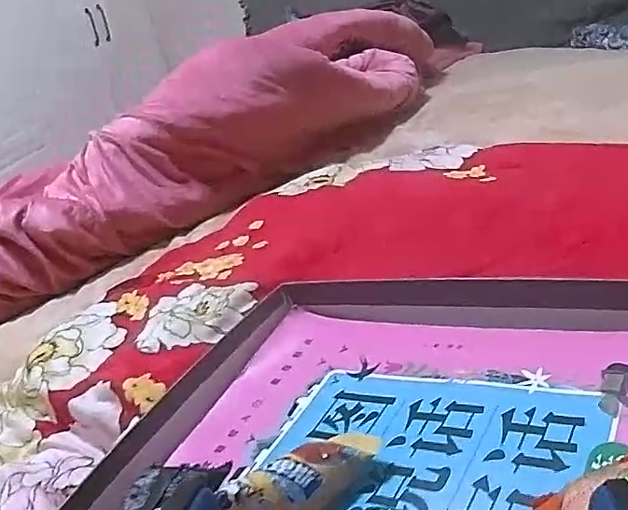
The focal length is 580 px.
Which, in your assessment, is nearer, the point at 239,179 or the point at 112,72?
the point at 239,179

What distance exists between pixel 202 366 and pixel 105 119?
2.649 meters

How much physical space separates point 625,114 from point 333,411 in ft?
2.155

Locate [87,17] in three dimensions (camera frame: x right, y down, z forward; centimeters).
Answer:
(-118.1, -122.5, 258.9)

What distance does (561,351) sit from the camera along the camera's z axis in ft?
0.897

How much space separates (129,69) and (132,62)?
4.9 centimetres

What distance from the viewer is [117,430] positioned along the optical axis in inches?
13.94

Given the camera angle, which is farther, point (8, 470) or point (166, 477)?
point (8, 470)

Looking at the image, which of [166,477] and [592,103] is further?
[592,103]

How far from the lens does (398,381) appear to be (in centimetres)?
30.3

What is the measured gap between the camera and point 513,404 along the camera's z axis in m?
0.254

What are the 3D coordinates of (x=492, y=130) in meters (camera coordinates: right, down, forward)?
(0.249, -0.183, 0.782)

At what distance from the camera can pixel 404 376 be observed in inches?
12.00

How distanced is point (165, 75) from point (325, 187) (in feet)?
8.674

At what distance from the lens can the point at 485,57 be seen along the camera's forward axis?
173.0cm

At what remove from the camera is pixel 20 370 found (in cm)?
47.0

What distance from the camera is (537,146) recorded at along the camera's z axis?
0.606 meters
